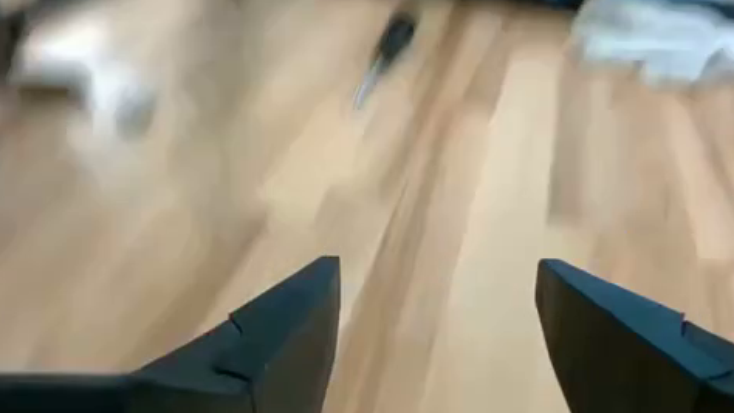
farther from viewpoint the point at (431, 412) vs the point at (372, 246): the point at (372, 246)
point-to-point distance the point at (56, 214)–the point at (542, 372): 29 cm
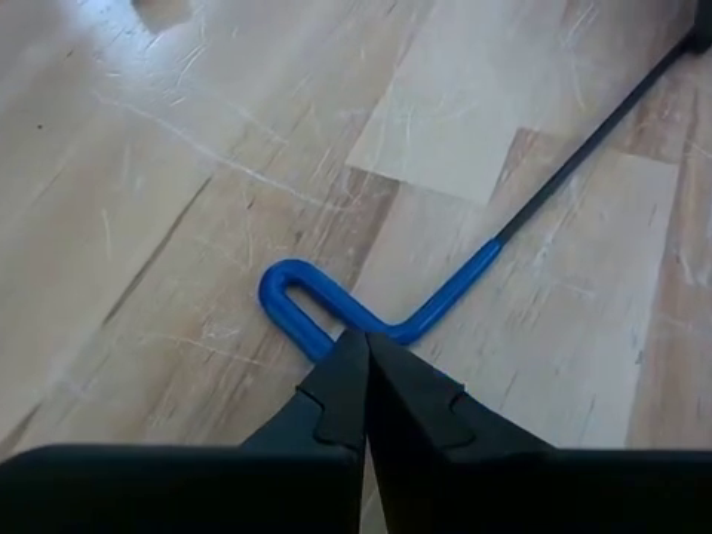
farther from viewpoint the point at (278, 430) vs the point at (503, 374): the point at (503, 374)
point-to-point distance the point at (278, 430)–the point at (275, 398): 6 cm
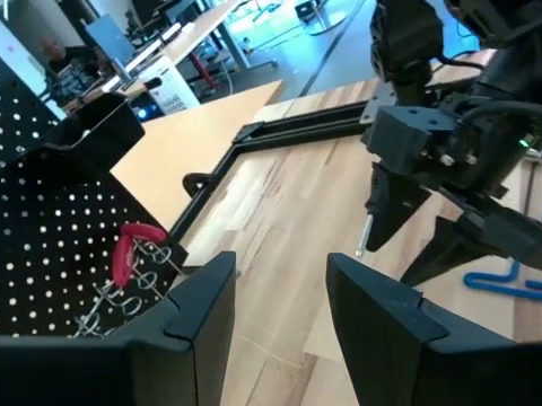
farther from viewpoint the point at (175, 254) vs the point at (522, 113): the point at (175, 254)
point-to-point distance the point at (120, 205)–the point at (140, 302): 13 cm
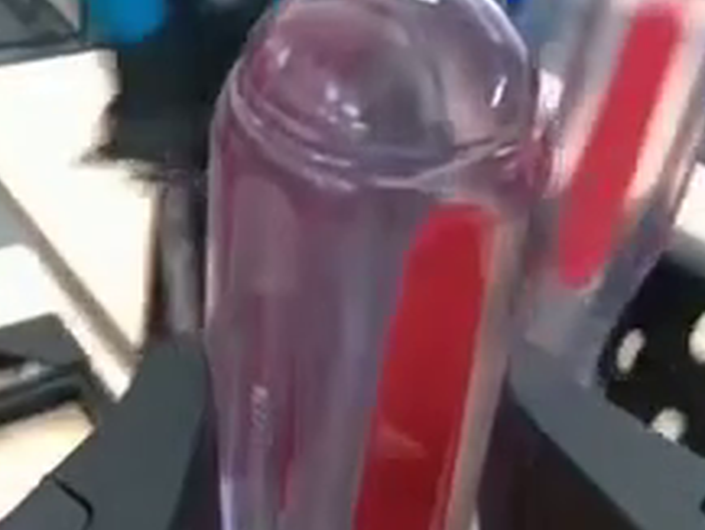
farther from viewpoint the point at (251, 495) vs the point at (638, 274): the point at (638, 274)
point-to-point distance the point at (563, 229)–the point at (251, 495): 9 cm
